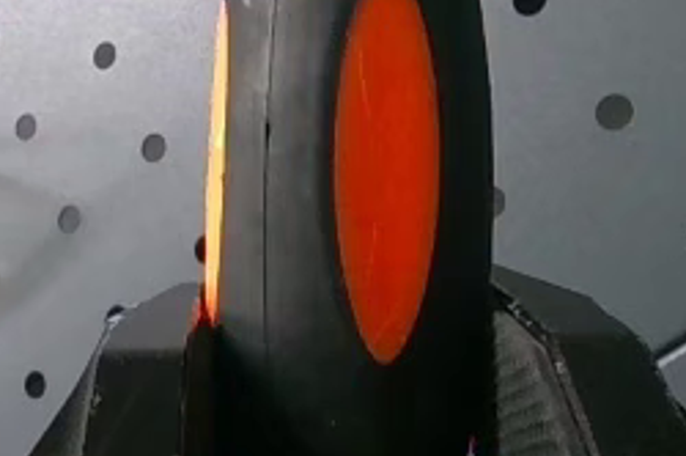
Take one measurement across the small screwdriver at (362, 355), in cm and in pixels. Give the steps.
Real span ≈ 2.2 cm
Edges: (215, 355), (489, 355)
Apparent span = 489 - 215 = 274 px
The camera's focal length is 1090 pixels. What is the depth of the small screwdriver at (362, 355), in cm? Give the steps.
Distance = focal length × real span / apparent span = 1090 × 2.2 / 274 = 8.8 cm
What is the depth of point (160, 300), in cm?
9.2
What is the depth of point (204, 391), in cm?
8.2
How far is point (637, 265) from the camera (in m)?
0.17
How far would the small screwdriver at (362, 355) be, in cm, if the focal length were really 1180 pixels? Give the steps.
Distance = focal length × real span / apparent span = 1180 × 2.2 / 274 = 9.5 cm
